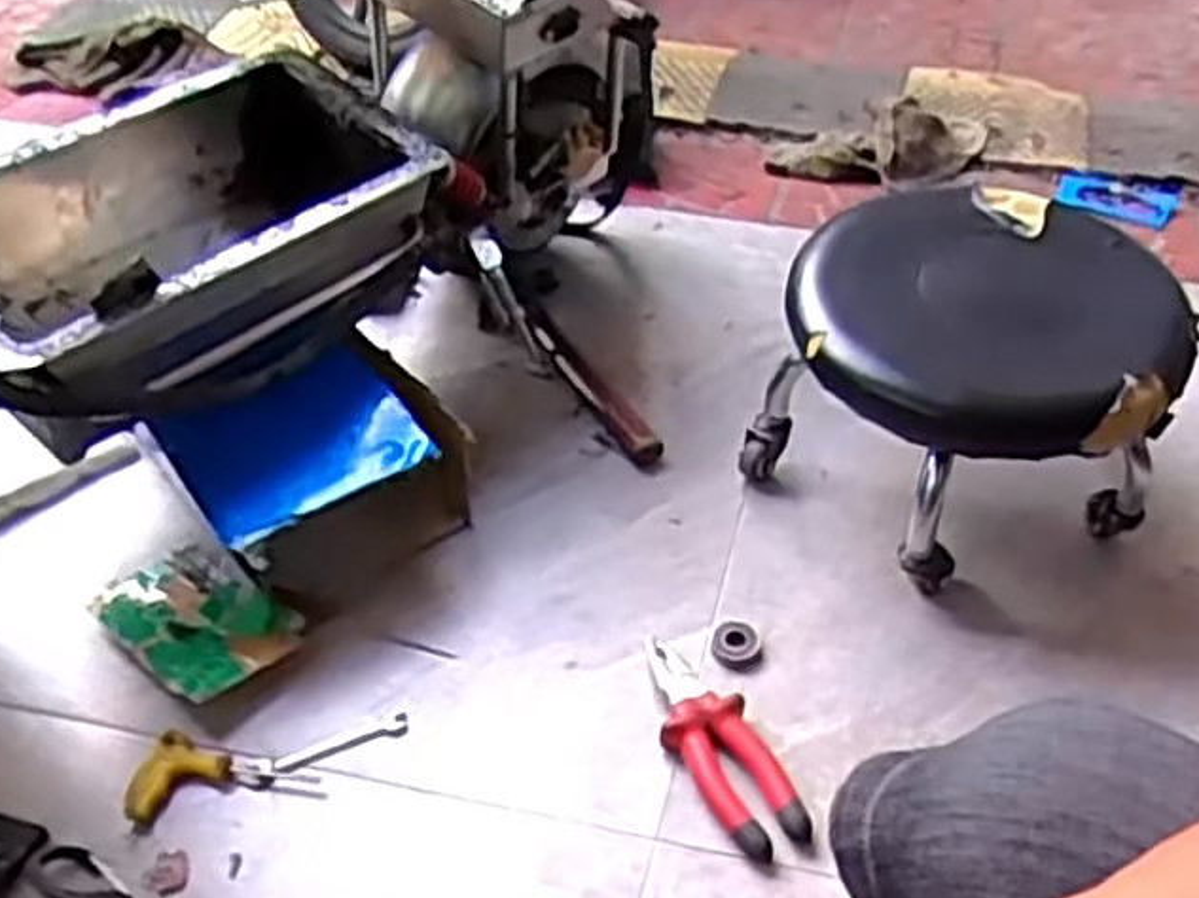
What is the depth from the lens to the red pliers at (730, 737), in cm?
91.2
